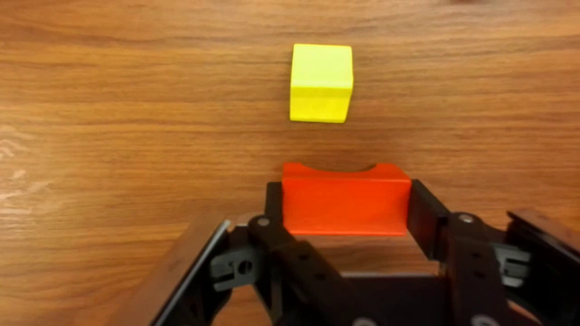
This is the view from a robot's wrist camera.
Input: How far should the jaws open to grab the yellow block at (321, 80)?
(1) 2.9 centimetres
(2) 1.5 centimetres
(3) 11.6 centimetres
(4) 5.8 centimetres
Output: 1
